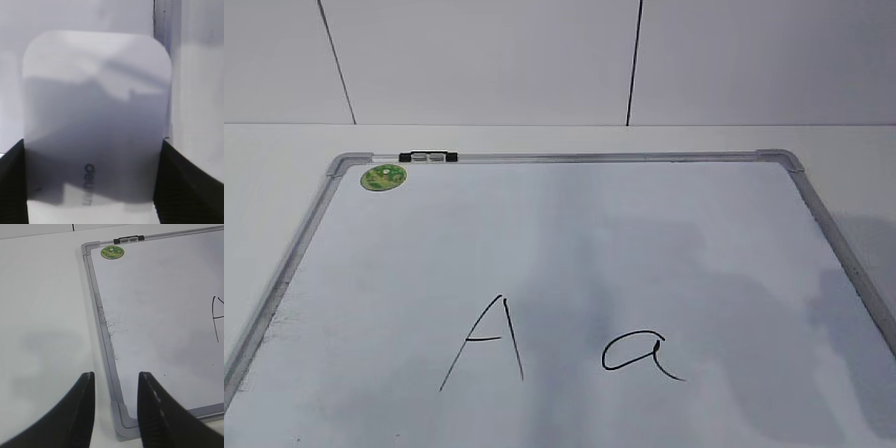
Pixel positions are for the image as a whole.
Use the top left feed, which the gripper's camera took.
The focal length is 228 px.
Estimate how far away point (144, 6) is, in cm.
25.9
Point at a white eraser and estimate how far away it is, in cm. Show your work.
Location: (95, 107)
Edge pixels: (24, 127), (165, 127)
Size in pixels = 165 - 24 = 141 px
Physical size ≈ 6.2 cm
Depth = focal length * physical size / size in pixels = 228 * 6.2 / 141 = 10.0 cm
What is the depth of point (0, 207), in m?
0.078
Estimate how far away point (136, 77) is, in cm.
9.6
